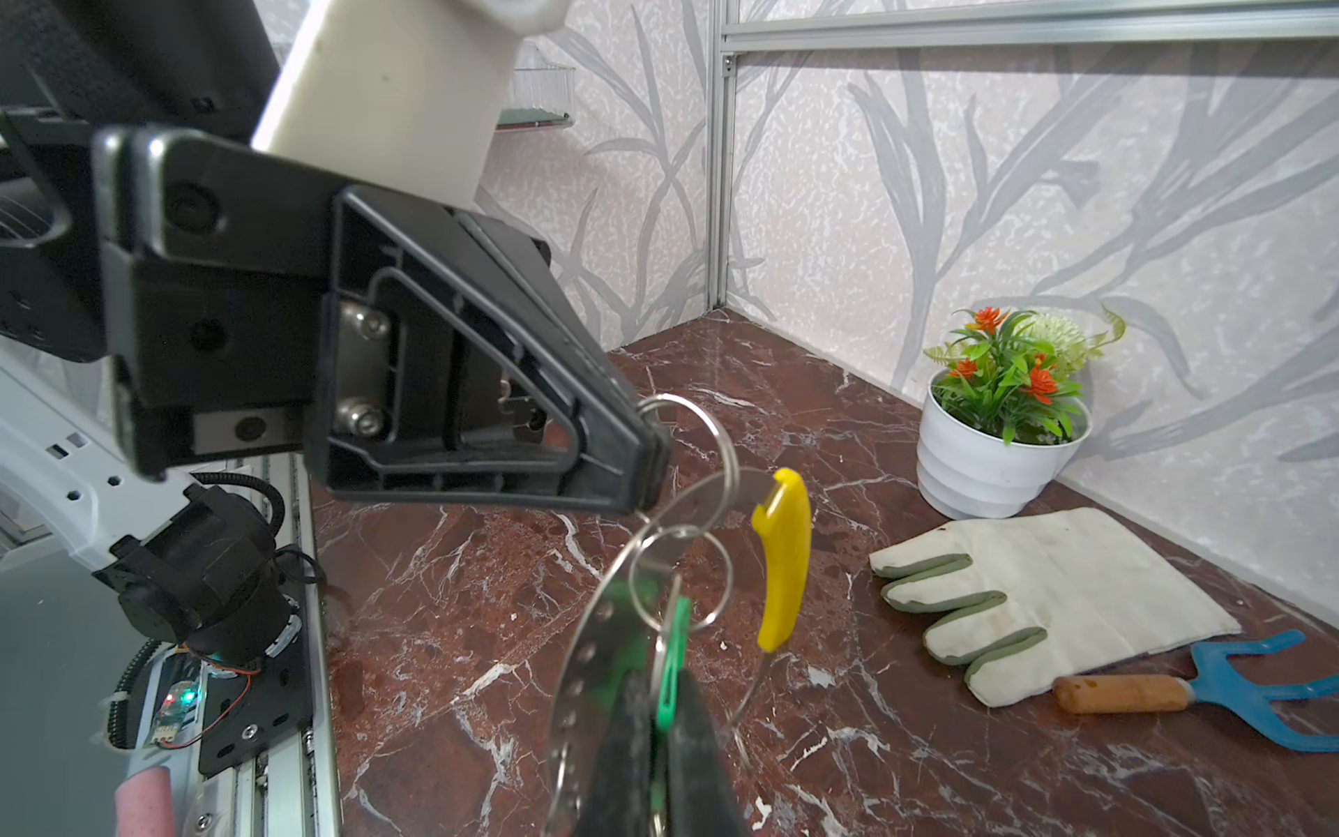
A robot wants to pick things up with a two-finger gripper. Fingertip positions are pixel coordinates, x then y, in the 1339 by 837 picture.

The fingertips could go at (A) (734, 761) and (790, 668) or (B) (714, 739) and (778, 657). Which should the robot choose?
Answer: B

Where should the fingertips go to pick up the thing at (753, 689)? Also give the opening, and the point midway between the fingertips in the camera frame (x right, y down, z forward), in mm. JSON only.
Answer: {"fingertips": [[736, 759], [766, 646]], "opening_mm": 84, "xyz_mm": [77, 198, 361]}

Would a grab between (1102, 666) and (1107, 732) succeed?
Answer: Yes

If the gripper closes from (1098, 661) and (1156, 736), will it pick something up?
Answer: Yes

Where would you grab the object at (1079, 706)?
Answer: [[1105, 668], [1148, 727]]

